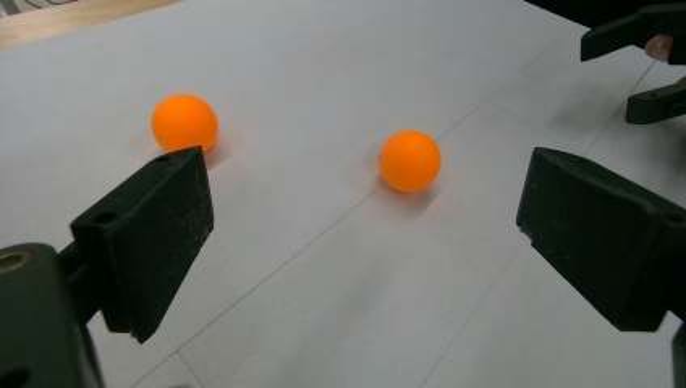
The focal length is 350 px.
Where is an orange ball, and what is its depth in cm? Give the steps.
Location: (410, 152)
Edges: (379, 160), (440, 160)
Span in pixels = 440 − 379 = 61 px
Real span ≈ 3.8 cm
Depth = focal length × real span / span in pixels = 350 × 3.8 / 61 = 21.8 cm
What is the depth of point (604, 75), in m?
0.369
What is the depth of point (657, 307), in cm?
6.4
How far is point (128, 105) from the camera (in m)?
0.260
